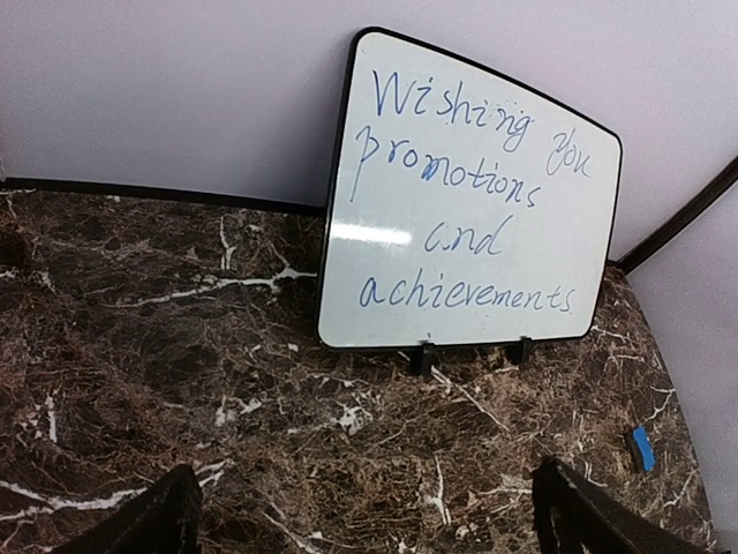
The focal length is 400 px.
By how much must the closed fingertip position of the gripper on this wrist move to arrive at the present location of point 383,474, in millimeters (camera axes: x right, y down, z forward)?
(20, 123, 237)

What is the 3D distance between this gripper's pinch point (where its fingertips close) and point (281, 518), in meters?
0.239

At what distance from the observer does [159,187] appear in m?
0.419

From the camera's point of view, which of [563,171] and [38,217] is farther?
[563,171]

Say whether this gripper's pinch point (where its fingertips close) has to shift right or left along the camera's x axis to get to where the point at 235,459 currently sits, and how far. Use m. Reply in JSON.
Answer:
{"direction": "left", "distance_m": 0.103}

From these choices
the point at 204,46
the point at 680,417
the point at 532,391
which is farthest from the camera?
the point at 680,417

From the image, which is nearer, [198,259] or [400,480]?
[400,480]

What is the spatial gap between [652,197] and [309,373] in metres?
0.705

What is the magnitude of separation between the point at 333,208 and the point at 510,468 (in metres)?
0.329

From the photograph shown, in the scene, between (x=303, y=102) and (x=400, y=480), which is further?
(x=303, y=102)

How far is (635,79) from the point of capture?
0.382m

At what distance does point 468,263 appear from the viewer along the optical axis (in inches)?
15.54

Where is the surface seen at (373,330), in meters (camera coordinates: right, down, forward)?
(0.013, 0.049, 0.370)

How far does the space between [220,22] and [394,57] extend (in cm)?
15.9

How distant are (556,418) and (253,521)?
1.250 ft

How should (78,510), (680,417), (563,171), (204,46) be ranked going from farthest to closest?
(680,417)
(563,171)
(204,46)
(78,510)

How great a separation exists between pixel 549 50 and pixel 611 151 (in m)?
0.190

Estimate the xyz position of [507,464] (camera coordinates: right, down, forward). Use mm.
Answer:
(163, 203, 381)

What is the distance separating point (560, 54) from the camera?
353mm

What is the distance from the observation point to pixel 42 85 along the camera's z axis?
0.894ft

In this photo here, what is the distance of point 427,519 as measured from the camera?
0.316 m

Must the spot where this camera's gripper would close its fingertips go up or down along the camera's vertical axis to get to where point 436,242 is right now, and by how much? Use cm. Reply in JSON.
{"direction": "up", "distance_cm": 8.8}

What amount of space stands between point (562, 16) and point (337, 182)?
11.81 inches

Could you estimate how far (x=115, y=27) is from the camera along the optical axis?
10.04 inches

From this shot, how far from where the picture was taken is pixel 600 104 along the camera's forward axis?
1.366 ft

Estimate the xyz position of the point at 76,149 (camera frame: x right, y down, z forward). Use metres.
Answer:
(-0.314, -0.144, 0.347)

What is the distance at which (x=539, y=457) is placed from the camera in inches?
15.76
